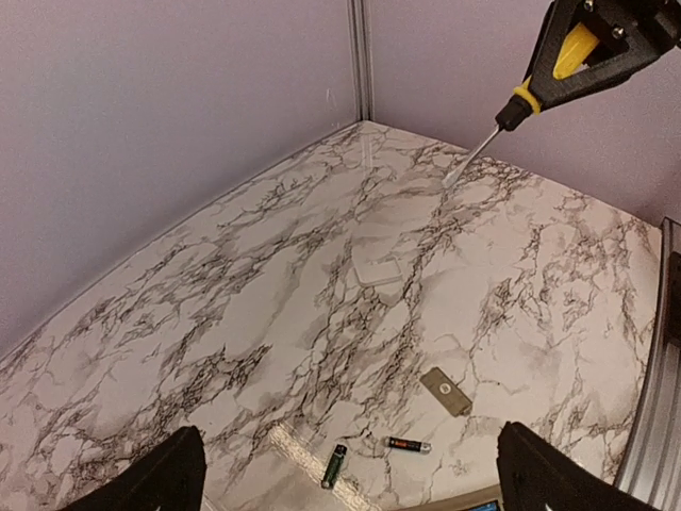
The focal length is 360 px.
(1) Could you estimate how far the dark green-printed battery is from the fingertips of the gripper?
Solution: Approximately 9.0 inches.
